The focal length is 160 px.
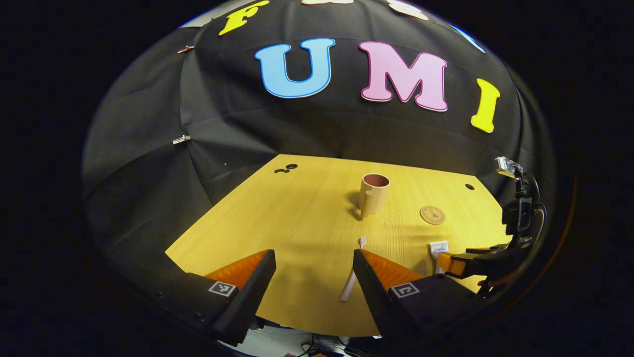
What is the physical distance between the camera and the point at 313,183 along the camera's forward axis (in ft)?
1.915

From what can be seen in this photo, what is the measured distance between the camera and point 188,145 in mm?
562

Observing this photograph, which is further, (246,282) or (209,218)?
(209,218)

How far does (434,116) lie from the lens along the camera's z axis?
45.1 cm

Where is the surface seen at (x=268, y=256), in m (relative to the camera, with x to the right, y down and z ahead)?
(-0.044, 0.078, 0.127)

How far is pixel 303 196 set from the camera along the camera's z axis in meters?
0.511

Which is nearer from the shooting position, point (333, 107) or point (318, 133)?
point (333, 107)

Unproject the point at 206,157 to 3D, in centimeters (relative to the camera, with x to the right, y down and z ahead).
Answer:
(-53.9, -13.5, 63.6)

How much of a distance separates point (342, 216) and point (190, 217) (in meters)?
0.712

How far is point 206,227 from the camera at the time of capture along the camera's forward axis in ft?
1.207

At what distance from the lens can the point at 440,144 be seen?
52.7 centimetres

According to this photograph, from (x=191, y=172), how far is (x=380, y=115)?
89.0cm

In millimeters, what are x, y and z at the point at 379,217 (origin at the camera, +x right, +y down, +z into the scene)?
(178, 114, 410)

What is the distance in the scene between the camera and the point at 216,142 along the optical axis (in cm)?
64.2

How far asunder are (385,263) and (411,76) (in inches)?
25.33

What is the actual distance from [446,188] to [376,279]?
0.662 meters

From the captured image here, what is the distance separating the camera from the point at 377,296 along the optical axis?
7.2 cm

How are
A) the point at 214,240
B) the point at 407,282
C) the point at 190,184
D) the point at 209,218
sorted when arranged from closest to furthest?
the point at 407,282
the point at 214,240
the point at 209,218
the point at 190,184

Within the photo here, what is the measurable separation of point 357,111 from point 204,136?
0.710 m

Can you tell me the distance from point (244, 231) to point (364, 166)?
571 mm

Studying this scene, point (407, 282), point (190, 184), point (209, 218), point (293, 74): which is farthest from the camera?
point (190, 184)

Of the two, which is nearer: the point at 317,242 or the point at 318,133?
the point at 317,242

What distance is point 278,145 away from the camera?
751 mm
